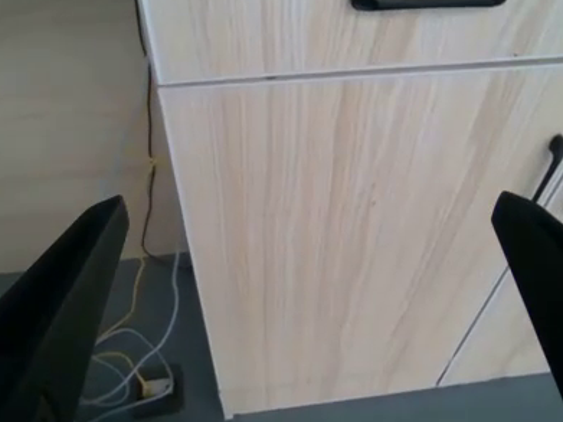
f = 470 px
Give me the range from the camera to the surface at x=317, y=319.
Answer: 73.2cm
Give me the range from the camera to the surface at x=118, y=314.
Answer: 114.7cm
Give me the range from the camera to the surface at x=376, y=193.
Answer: 54.7cm
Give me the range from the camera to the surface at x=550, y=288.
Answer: 10.0cm
